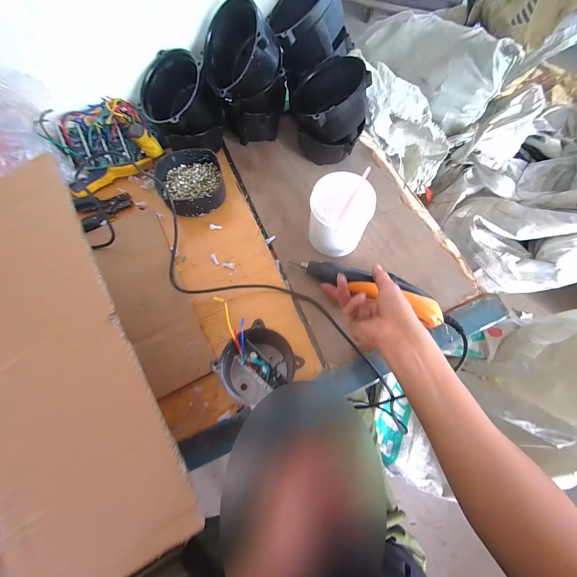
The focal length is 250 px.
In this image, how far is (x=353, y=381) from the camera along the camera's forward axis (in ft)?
1.226

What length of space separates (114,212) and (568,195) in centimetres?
160.9

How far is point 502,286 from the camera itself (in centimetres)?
101.6

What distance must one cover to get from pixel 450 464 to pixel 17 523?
0.402 m

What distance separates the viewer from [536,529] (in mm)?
219

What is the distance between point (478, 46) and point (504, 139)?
416 mm

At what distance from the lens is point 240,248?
46.0 cm

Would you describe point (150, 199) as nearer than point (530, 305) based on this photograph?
Yes

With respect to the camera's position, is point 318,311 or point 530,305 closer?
point 318,311

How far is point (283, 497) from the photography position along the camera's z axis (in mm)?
337

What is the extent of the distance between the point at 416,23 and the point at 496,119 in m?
0.598

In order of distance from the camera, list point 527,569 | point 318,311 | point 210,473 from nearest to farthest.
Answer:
point 527,569 → point 318,311 → point 210,473

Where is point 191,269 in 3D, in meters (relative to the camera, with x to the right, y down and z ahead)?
(-0.170, -0.034, 0.444)

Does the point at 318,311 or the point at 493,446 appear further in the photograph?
the point at 318,311

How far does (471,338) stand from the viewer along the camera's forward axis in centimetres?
49.2

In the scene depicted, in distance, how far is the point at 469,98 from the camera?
1098 millimetres

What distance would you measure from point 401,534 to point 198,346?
46.4 cm

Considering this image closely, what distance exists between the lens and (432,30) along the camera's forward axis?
1.160m

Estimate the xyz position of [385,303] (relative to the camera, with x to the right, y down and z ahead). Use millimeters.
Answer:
(124, 20, 322)

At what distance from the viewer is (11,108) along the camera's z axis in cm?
42.6

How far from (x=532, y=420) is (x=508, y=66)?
52.87 inches

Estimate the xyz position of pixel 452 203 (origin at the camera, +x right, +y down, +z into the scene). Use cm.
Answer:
(73.6, -38.0, 113.0)

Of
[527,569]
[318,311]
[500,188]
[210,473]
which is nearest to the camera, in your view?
[527,569]
